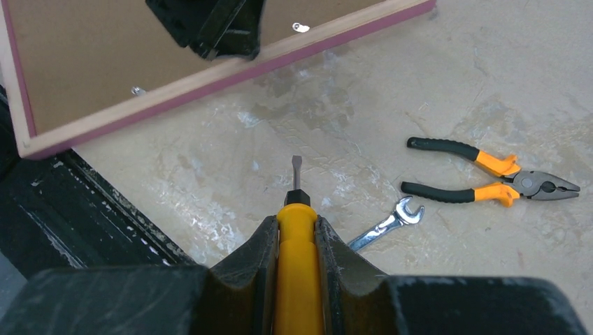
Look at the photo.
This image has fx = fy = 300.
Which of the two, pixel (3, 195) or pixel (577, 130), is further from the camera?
Pixel (3, 195)
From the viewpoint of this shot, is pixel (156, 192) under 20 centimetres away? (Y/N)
N
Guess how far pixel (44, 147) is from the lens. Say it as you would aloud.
Thirty centimetres
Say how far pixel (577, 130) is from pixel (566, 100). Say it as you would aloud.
Three centimetres
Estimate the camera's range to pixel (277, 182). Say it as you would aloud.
Twenty-nine centimetres
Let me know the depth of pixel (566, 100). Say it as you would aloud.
Twenty-seven centimetres
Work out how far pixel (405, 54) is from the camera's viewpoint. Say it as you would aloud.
Twenty-nine centimetres
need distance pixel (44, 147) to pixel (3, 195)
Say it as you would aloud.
Eight centimetres
